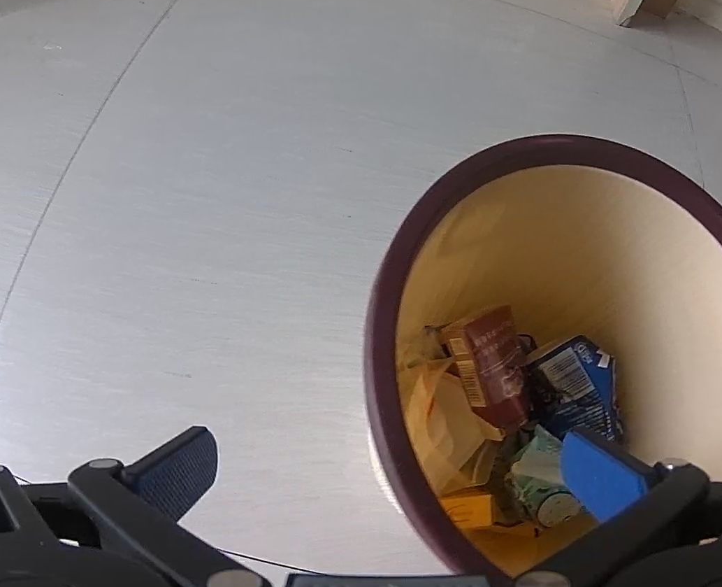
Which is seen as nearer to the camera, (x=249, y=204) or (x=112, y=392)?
(x=112, y=392)

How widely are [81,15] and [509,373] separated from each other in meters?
0.761

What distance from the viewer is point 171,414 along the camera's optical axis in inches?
16.83

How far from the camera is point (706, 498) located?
78 millimetres

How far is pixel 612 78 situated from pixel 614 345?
0.476 m

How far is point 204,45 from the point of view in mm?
601

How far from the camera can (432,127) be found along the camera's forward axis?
572 mm

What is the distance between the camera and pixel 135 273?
18.72 inches

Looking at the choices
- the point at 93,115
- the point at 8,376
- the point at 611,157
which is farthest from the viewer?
the point at 93,115

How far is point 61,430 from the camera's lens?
411mm

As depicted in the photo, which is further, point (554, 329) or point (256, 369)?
point (256, 369)

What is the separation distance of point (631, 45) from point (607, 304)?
0.586m

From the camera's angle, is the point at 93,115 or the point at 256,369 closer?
the point at 256,369

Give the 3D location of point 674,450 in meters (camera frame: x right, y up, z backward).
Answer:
(0.217, -0.108, -0.305)

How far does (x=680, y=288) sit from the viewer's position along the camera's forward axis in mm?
293

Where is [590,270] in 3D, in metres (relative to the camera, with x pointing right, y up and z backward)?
(0.159, 0.017, -0.338)

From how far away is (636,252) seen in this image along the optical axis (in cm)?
30.3

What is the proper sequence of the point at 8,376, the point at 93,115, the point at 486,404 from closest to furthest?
the point at 486,404 → the point at 8,376 → the point at 93,115

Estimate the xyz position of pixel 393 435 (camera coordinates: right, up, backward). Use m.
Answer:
(0.012, -0.054, -0.195)

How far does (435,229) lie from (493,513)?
20.9 cm

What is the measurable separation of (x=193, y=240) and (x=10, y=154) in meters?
0.294

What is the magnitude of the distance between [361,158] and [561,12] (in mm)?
462

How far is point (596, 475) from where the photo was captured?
11.3 cm
